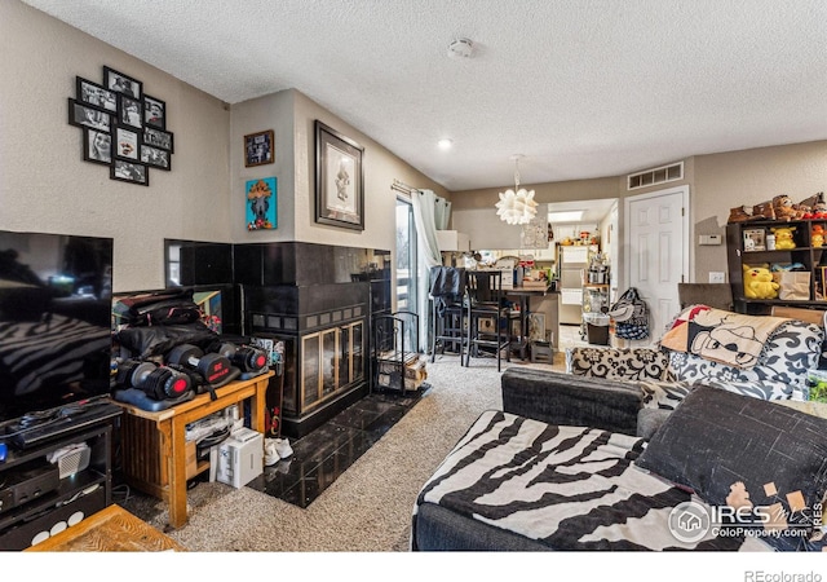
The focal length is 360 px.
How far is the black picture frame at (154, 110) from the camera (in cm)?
216.2
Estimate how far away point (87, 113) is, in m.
1.862
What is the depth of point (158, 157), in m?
2.164
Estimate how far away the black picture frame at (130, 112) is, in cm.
203.5
